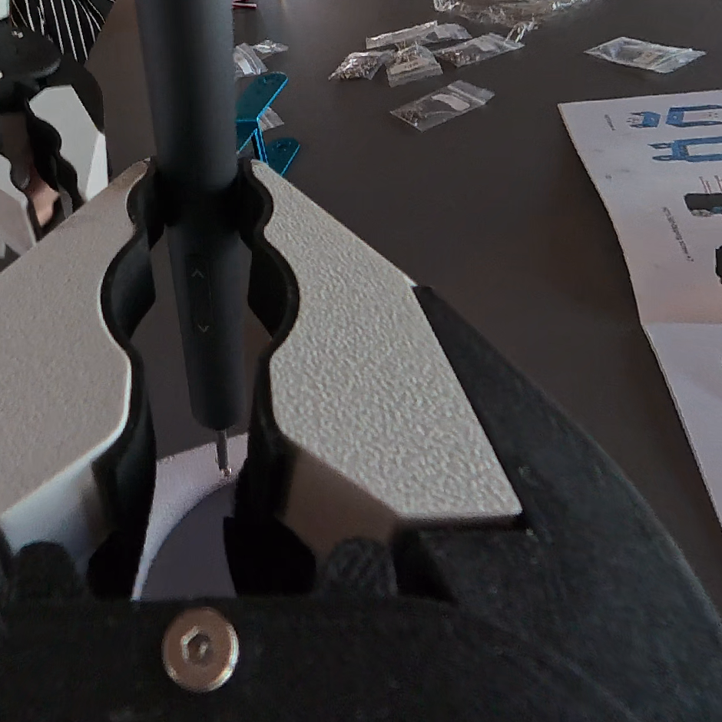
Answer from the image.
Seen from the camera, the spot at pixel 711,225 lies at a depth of 13 in.
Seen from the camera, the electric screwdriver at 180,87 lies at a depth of 4 in.
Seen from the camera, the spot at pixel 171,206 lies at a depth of 5 in.
